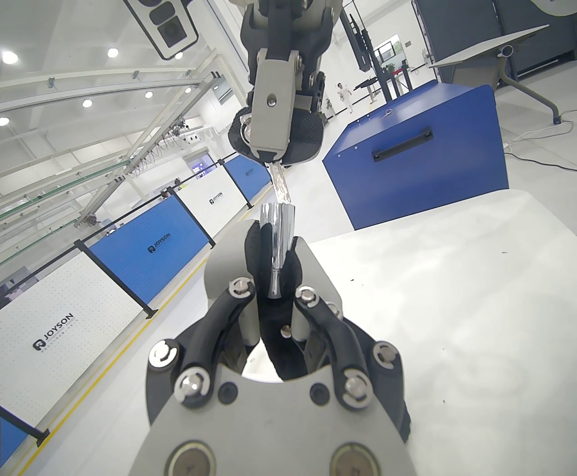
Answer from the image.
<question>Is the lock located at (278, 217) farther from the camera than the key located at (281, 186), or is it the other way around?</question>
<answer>The key</answer>
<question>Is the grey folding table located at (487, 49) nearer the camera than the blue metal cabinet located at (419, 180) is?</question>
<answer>No</answer>
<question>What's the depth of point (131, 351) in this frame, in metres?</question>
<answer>2.15 metres</answer>
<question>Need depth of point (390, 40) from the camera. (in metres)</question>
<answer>4.85 metres</answer>
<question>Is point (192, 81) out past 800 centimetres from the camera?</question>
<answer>No</answer>
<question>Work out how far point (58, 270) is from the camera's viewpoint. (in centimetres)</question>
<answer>206 centimetres</answer>
